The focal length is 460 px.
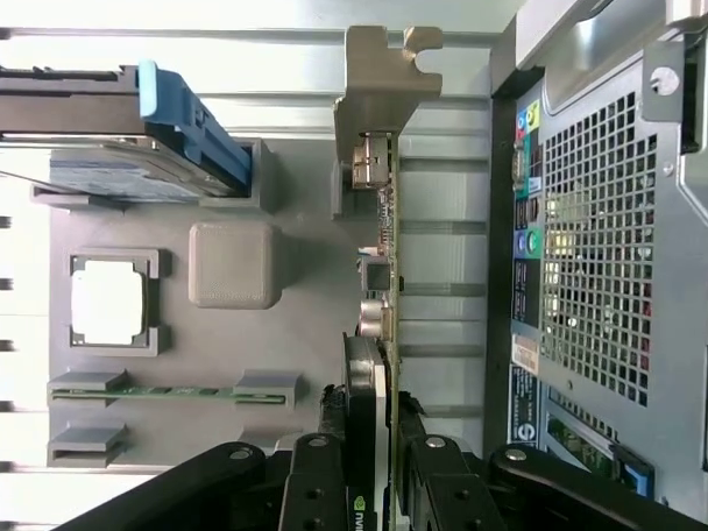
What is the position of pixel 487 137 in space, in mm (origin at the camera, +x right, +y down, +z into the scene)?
(84, -81, 290)

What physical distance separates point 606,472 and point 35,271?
336 mm

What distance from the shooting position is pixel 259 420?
28.7 centimetres

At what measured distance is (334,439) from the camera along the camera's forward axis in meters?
0.107

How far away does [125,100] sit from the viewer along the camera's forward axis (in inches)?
5.31

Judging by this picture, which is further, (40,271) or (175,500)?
(40,271)

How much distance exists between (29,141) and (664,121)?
195mm

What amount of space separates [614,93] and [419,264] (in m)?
0.147

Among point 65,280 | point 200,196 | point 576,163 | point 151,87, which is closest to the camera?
point 151,87

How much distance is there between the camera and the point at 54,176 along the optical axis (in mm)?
195

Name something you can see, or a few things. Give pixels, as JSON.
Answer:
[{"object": "gpu", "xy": [382, 252]}]

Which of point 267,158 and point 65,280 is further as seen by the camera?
point 65,280

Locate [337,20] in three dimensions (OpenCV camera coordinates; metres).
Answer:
(-0.011, -0.156, 0.290)

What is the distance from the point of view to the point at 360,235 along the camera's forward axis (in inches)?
11.35

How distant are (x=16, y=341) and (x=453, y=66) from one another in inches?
13.14

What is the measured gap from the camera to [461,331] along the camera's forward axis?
294 mm

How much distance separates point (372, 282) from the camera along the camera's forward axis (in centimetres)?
14.6

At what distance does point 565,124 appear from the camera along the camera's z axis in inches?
8.47
